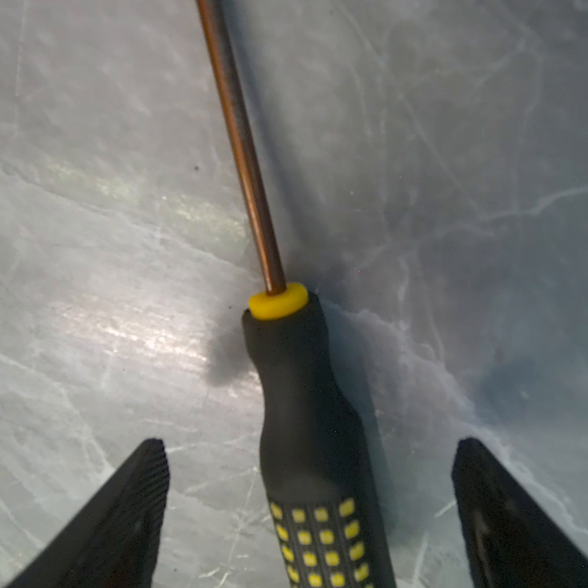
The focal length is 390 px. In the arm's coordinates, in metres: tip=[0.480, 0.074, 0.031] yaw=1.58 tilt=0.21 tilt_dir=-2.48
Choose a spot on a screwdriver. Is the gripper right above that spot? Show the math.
Screwdriver: pixel (316, 470)
Spot straight below the gripper: (315, 460)
Error right in the image ≈ 0.001 m
Error up in the image ≈ 0.005 m (measured in the arm's xy plane; from this camera angle, the point appears below the landing spot)
Image right, in the arm's axes = (cos(yaw), sin(yaw)) = (cos(1.58), sin(1.58)) = (-0.009, 1.000)
Image up, in the arm's axes = (-sin(yaw), cos(yaw)) = (-1.000, -0.009)
Move = error right × image right + error up × image up = 0.001 × (-0.009, 1.000) + 0.005 × (-1.000, -0.009) = (-0.005, 0.001) m
Target = tip + move = (0.480, 0.074) + (-0.005, 0.001) = (0.475, 0.075) m
Length of the move = √((-0.005)² + 0.001²) = 0.005 m
Lined up (within 0.02 m)? 0.005 < 0.02, so yes
